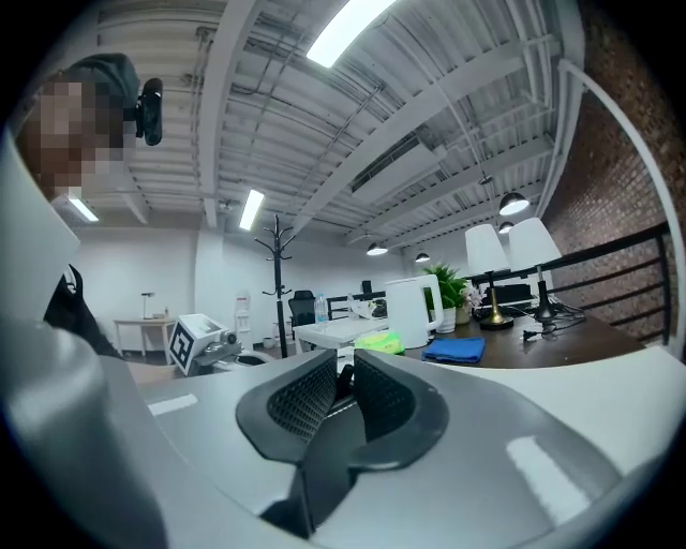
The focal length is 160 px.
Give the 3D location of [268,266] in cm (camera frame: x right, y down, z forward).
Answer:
(-177.7, -14.2, 358.3)

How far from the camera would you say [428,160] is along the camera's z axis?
190.3 cm

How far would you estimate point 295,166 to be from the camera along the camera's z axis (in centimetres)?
223.8

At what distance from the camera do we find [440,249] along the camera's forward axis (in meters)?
4.786

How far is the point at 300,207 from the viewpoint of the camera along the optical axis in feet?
10.785

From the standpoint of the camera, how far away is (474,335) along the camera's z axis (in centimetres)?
45.7

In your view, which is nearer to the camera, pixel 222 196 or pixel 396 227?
pixel 222 196

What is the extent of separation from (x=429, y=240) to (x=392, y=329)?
5413 millimetres

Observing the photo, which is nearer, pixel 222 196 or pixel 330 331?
pixel 330 331

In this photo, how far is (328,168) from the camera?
239.5cm

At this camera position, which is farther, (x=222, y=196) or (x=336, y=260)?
(x=336, y=260)

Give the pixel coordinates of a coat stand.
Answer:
(280, 287)

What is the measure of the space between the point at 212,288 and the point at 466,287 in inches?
148.75

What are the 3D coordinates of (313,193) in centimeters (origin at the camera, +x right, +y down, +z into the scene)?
(-60.3, -153.4, 293.8)

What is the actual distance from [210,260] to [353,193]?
3095 millimetres

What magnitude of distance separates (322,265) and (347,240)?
1.084 meters

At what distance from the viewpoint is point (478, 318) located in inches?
25.08

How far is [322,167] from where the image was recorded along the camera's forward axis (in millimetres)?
2360
